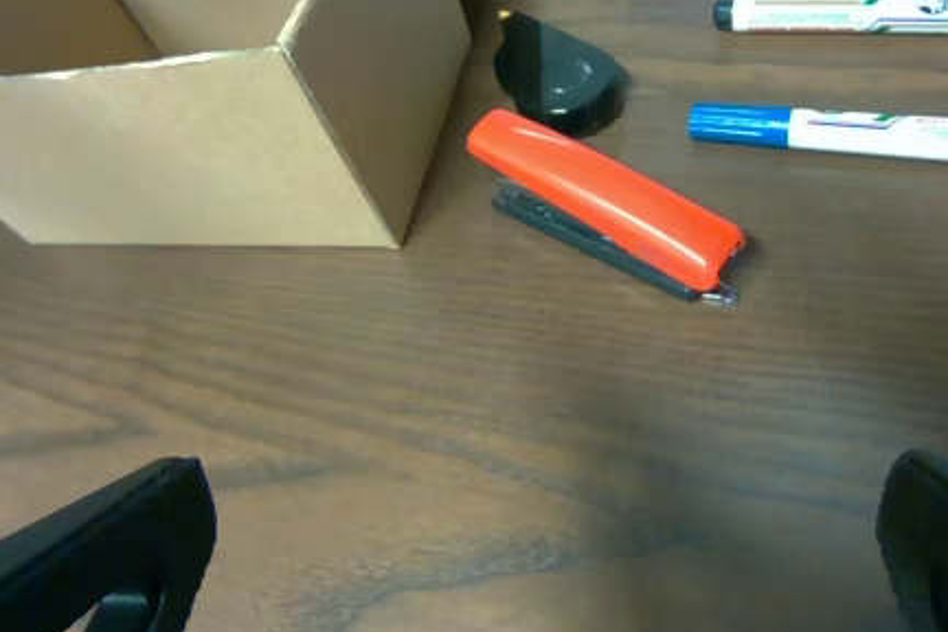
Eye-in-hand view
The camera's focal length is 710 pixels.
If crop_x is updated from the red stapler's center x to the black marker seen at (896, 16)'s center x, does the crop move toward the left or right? right
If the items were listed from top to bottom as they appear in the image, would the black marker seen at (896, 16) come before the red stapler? yes
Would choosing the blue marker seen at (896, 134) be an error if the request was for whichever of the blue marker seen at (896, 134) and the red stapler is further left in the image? yes
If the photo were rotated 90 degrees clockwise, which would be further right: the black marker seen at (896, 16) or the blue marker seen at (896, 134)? the black marker
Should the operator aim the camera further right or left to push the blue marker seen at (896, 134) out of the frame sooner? left
